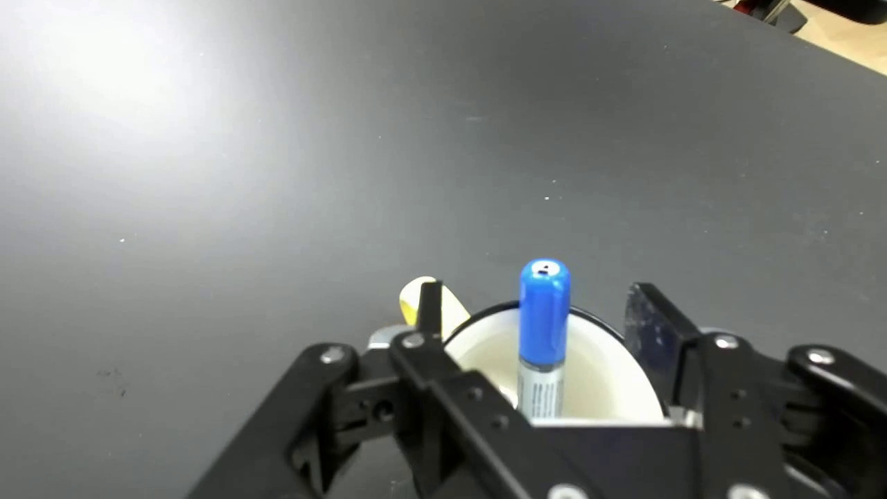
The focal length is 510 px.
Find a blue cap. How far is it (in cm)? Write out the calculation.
Location: (546, 272)
Endpoints: (543, 364), (546, 259)
Size in the image = sqrt((546 - 543)^2 + (364 - 259)^2) = 105 px
Physical size: about 3.4 cm
Distance = focal length * physical size / size in the image = 510 * 3.4 / 105 = 16.5 cm
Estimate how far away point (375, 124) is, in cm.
31.7
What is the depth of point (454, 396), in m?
0.095
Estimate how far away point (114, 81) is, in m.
0.313
